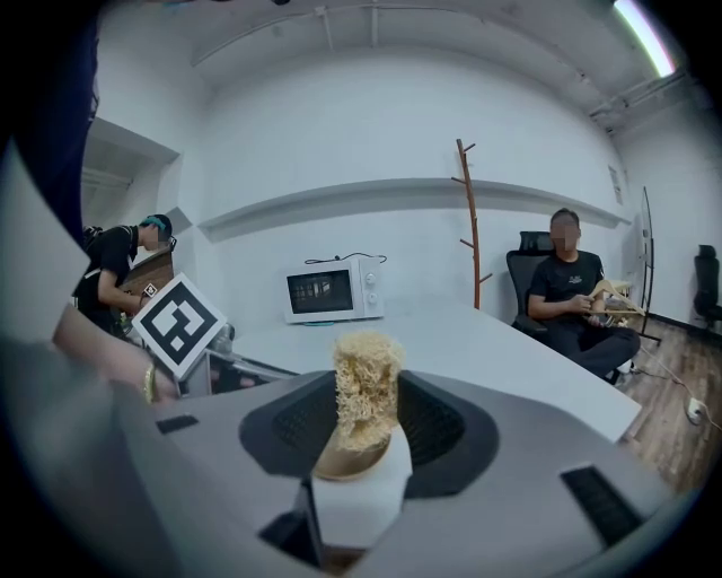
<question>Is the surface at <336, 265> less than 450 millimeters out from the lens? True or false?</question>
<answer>false</answer>
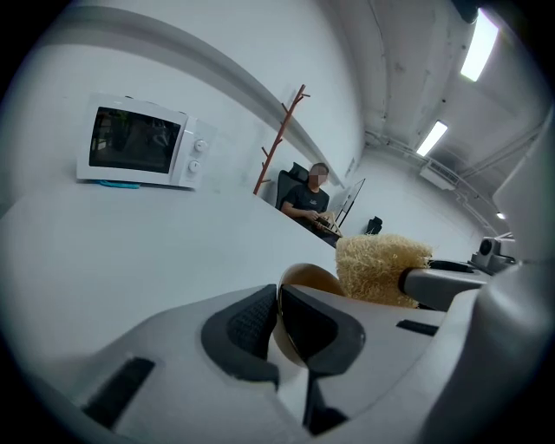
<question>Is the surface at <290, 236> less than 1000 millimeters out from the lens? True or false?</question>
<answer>true</answer>
